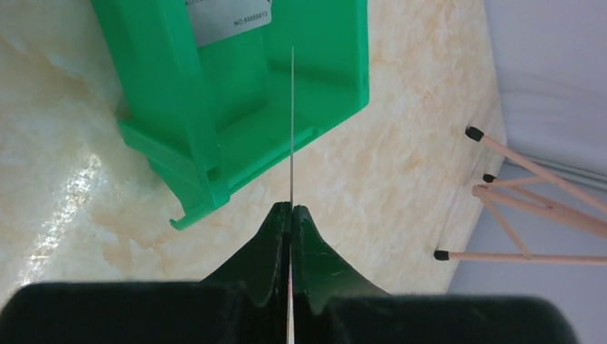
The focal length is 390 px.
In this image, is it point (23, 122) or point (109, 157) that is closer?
point (23, 122)

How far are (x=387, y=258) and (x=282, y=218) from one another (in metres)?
0.481

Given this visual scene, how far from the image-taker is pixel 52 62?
17.0cm

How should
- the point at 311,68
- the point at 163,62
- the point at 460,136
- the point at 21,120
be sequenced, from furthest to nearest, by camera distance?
the point at 460,136 > the point at 311,68 > the point at 21,120 > the point at 163,62

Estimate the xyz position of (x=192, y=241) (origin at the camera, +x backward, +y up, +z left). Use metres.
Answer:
(-0.270, -0.048, 0.078)

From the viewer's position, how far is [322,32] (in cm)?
22.1

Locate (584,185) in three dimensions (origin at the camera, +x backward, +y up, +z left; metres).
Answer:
(-0.925, -0.030, -0.654)

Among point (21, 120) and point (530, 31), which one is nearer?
point (21, 120)

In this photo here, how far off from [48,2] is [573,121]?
876 millimetres

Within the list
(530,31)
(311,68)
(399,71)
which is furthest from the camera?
(530,31)

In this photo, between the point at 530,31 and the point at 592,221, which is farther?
the point at 592,221

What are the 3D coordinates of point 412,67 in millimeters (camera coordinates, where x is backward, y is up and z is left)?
(-444, 118, -122)

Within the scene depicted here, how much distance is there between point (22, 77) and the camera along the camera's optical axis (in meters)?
0.163

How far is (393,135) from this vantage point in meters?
0.464

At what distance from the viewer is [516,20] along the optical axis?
22.41 inches

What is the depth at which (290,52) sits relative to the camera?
0.803ft

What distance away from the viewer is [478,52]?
594 millimetres

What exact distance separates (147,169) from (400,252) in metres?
0.468

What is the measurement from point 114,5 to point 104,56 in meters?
0.037

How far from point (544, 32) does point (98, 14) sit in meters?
0.604

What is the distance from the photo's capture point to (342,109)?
0.241 metres

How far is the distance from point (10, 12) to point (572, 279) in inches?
41.95

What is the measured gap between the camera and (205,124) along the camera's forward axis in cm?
14.9
